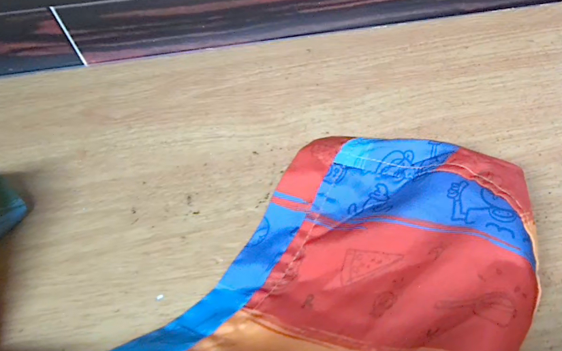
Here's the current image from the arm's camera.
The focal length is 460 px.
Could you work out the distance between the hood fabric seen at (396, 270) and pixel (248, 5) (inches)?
12.8 inches or so.
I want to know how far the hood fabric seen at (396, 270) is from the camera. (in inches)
That's 8.2 inches.
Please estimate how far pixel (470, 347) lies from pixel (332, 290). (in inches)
The distance is about 2.8 inches.
